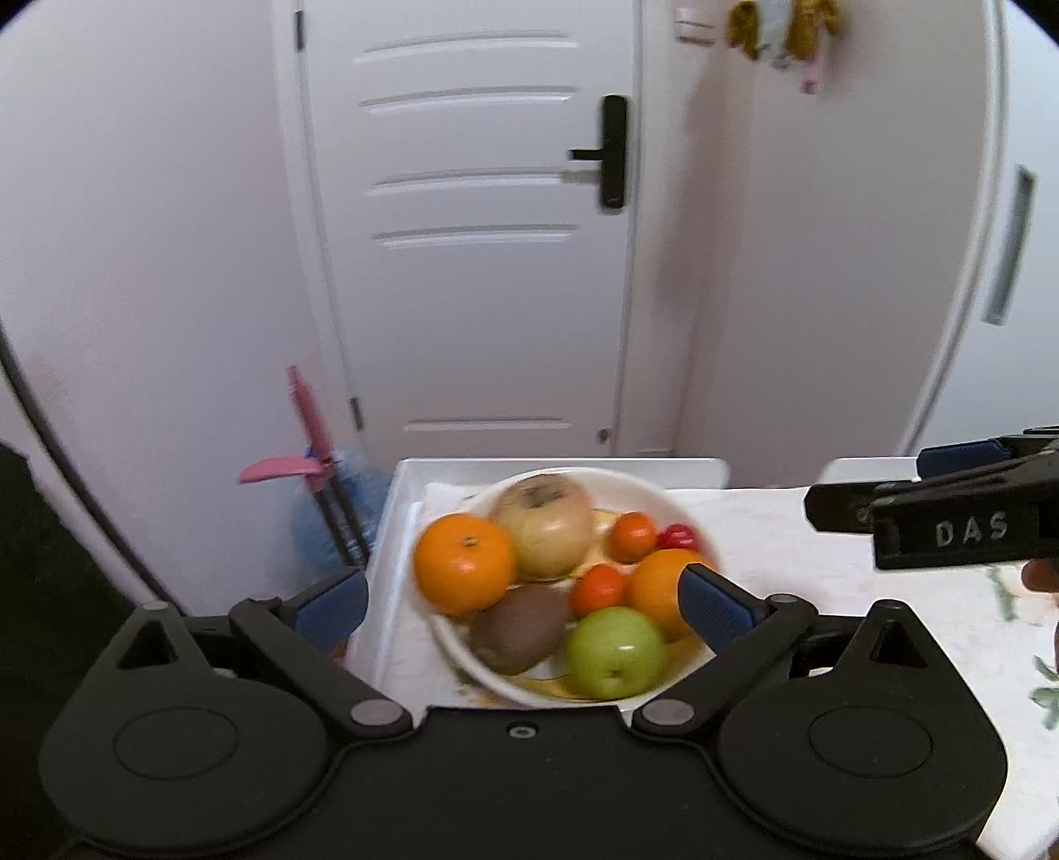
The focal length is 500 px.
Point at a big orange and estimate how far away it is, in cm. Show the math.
Location: (464, 556)
Endpoints: (415, 578), (511, 546)
Span in the image = sqrt((511 - 415)**2 + (578 - 546)**2) = 101 px
True span ~ 5.8 cm
Distance from the camera = focal length * true span / span in the image = 500 * 5.8 / 101 = 28.7 cm
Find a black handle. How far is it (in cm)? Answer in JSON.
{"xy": [615, 106], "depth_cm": 85.7}
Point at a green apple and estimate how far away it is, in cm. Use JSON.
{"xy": [615, 649], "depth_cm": 24.7}
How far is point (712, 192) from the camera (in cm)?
98.5
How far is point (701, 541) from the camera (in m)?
0.33
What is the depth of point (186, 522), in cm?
68.1
